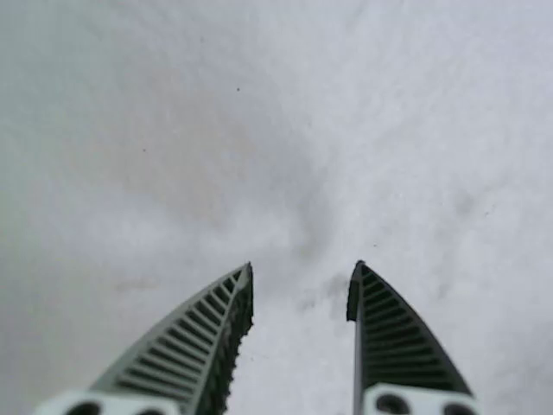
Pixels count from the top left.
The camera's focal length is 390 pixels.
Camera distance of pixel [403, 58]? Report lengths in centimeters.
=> Approximately 12.4 centimeters.
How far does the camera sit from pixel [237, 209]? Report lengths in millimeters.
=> Approximately 134 millimeters.
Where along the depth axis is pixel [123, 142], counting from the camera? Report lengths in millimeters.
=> Approximately 129 millimeters.
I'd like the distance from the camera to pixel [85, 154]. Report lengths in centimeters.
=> Approximately 13.0 centimeters.
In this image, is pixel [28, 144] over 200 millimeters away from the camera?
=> No.
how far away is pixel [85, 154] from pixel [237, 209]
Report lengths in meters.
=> Approximately 0.053 meters.
